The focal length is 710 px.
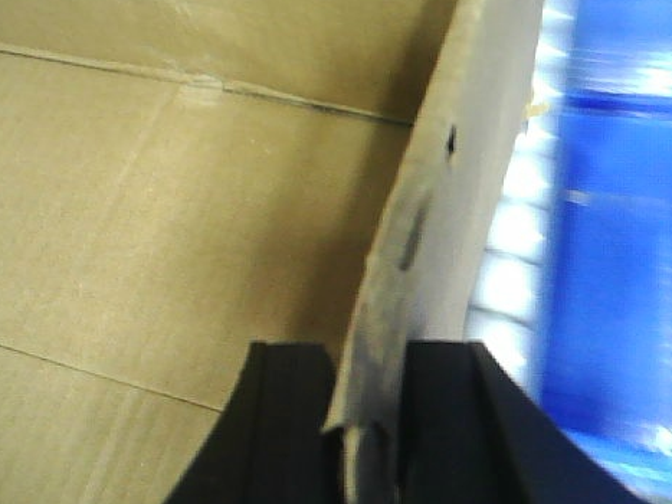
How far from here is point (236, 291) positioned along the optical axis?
0.32 meters

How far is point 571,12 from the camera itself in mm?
448

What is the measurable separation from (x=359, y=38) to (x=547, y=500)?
0.852 ft

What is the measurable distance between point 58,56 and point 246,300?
19.0 centimetres

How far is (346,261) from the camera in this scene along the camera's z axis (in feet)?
1.05

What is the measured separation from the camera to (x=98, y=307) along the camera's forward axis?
1.066 ft

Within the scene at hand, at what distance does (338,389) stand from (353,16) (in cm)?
23.1

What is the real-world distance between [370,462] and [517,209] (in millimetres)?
293

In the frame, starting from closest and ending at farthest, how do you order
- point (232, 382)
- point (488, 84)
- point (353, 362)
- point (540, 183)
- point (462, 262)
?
point (353, 362), point (488, 84), point (462, 262), point (232, 382), point (540, 183)

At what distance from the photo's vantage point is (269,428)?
0.09 m

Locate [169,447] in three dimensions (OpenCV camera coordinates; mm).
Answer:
(-66, 76, 292)

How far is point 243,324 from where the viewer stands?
310 mm

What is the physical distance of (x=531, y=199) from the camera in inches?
14.72

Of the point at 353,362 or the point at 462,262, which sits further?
the point at 462,262

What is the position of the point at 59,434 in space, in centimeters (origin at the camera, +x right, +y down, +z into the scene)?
(-11.3, 7.4, 30.5)

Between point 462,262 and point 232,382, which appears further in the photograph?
point 232,382

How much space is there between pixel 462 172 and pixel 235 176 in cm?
21.3

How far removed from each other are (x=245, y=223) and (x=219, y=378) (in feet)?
0.24

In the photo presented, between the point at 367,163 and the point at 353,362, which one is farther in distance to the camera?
the point at 367,163

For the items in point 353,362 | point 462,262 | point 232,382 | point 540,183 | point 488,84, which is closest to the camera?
point 353,362

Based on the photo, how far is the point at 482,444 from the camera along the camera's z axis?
0.09m

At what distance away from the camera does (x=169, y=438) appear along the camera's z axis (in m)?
0.29

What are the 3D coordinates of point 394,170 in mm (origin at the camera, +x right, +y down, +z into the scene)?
(28, -39, 338)
